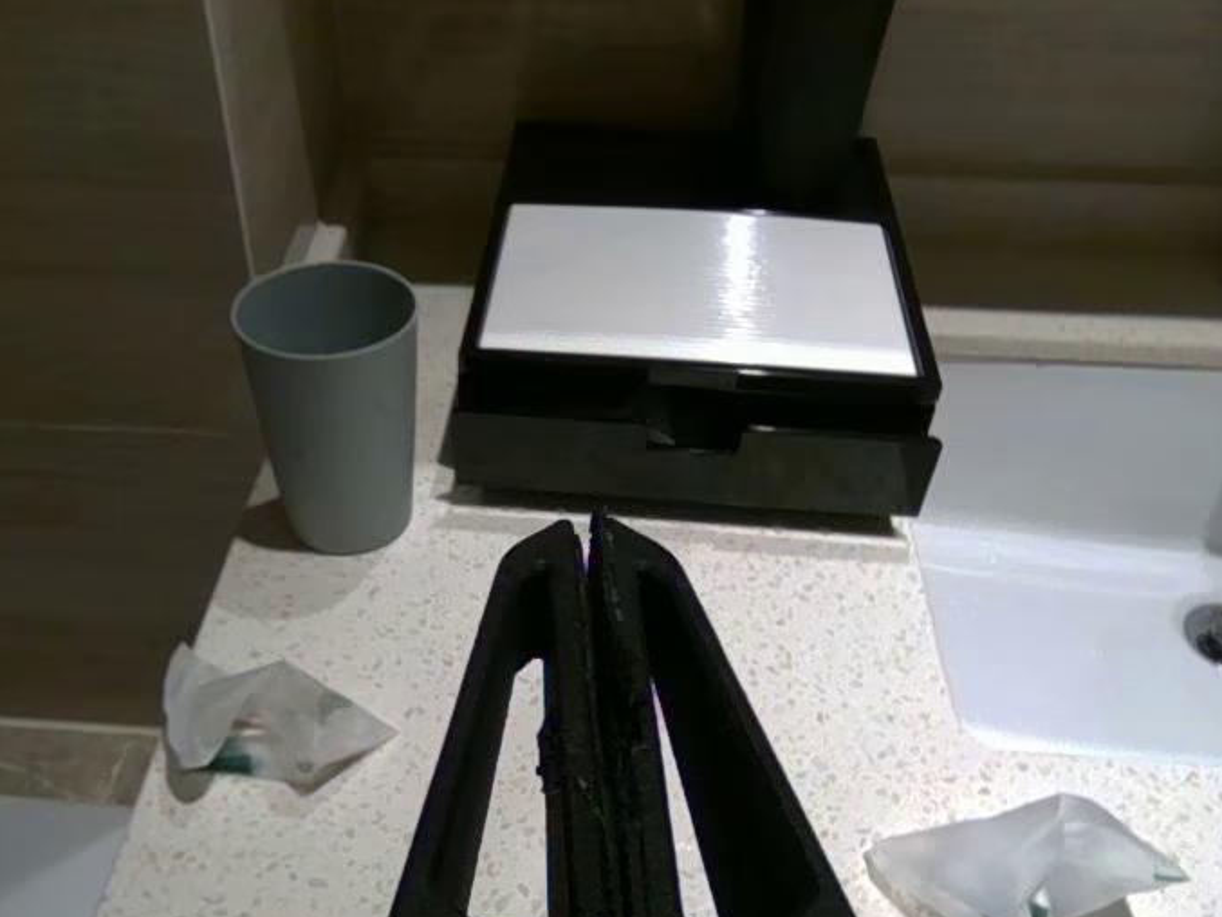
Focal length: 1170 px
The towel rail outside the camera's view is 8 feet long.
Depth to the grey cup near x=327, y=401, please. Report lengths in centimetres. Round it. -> 46
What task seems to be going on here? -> Possibly tidying up a bathroom counter
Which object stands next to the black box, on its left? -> A grey cup stands to the left of the black box.
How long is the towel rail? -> 8 feet
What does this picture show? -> A black gripper is over a speckled countertop with a cup, a black box with a white top panel, two crumpled translucent wrappers and part of a white sink.
